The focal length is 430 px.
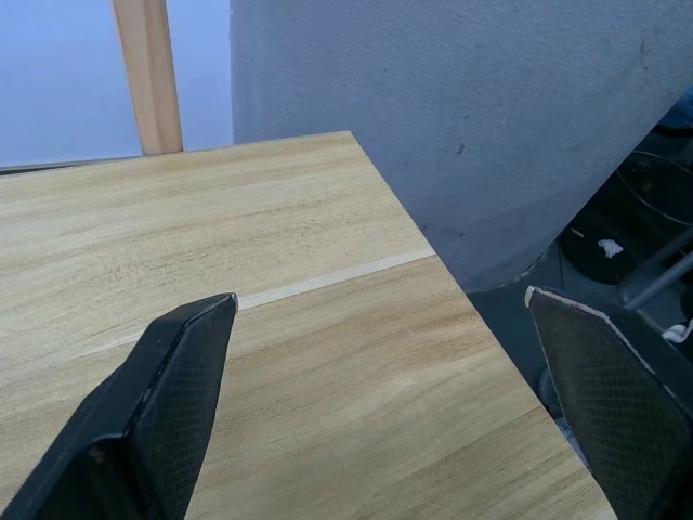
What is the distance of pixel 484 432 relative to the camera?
149mm

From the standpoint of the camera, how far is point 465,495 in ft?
0.443

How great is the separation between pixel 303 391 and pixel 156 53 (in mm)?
188

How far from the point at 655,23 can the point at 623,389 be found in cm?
60.7

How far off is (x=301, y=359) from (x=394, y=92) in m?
0.377

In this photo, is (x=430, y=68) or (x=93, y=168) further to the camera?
(x=430, y=68)

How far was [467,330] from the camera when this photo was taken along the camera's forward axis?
0.178 meters

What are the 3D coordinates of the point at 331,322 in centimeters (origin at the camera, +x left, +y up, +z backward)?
(0.6, -2.7, -17.0)

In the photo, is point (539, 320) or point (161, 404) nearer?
point (161, 404)

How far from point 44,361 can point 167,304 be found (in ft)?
0.141

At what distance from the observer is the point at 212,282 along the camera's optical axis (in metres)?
0.174

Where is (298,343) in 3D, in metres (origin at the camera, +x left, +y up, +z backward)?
(0.019, -0.034, -0.161)

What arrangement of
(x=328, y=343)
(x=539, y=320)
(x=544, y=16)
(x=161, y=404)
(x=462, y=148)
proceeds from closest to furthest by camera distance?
(x=161, y=404) < (x=539, y=320) < (x=328, y=343) < (x=544, y=16) < (x=462, y=148)

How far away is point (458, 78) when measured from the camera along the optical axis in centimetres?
47.7

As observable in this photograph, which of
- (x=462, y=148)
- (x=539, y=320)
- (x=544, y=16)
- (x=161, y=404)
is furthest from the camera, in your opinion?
(x=462, y=148)

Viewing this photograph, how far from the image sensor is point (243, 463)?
0.130 metres

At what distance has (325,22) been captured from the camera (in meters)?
0.361

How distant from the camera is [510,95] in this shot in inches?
20.80

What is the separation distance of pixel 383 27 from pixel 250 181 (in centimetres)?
26.0

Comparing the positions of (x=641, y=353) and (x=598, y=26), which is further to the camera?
(x=598, y=26)

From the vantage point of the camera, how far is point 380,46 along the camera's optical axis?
1.329ft

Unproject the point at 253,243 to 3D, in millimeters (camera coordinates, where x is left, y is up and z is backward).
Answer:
(42, 5, -191)

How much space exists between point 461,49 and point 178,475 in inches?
18.89
